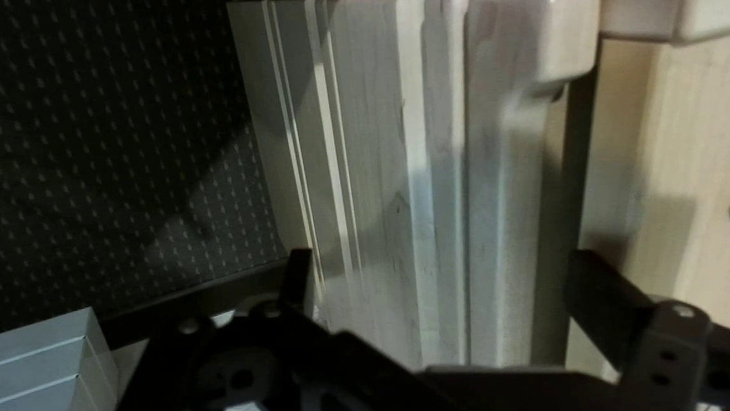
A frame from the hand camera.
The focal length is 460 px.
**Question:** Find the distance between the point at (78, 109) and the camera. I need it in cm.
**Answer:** 72.0 cm.

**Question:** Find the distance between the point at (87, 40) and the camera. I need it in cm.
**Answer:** 69.2 cm.

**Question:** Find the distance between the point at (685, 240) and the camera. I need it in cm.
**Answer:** 15.5 cm.

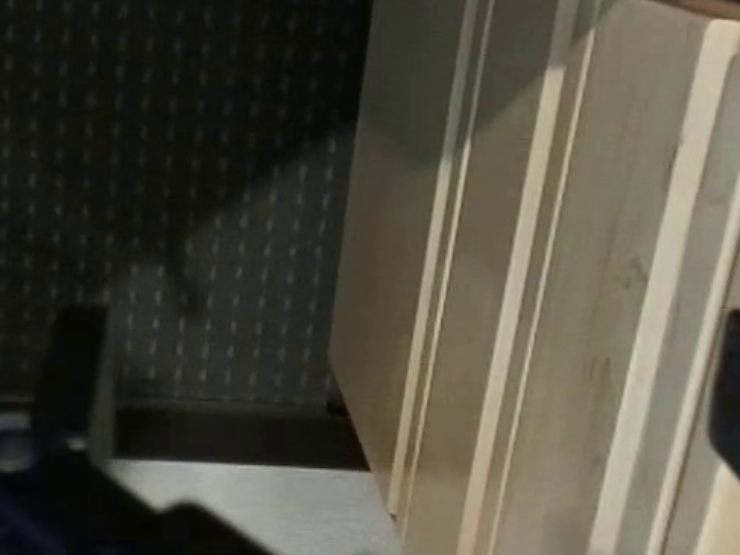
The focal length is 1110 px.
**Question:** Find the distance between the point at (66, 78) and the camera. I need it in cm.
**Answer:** 99.7 cm.

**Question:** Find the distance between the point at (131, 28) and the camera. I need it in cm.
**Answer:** 99.2 cm.

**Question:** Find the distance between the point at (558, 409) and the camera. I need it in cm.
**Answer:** 51.9 cm.

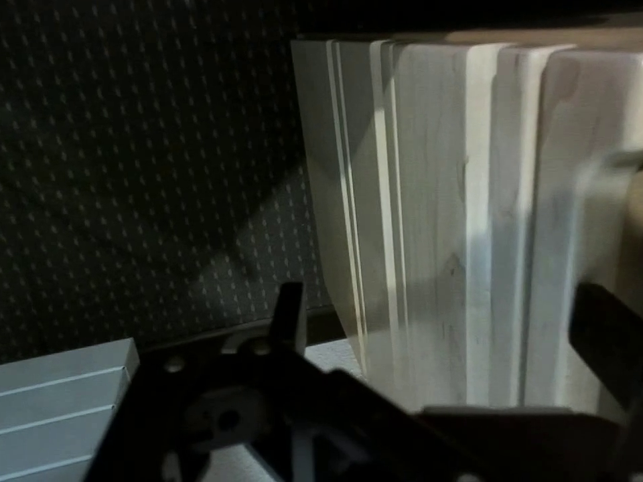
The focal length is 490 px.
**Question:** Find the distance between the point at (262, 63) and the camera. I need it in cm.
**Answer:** 78.1 cm.

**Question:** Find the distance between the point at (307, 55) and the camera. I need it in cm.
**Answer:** 59.6 cm.

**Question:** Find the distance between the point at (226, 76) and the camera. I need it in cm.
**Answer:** 78.1 cm.

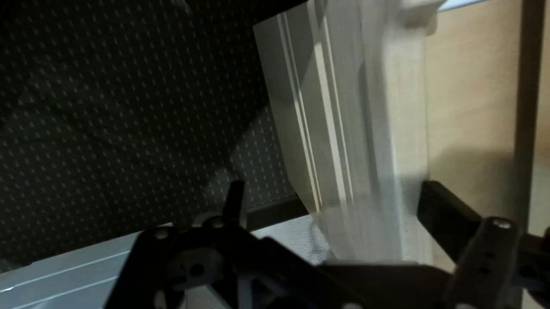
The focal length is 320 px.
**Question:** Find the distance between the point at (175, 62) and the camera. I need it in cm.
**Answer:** 77.6 cm.

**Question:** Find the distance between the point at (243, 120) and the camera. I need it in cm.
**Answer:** 85.7 cm.

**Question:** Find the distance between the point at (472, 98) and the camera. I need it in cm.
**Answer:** 16.0 cm.

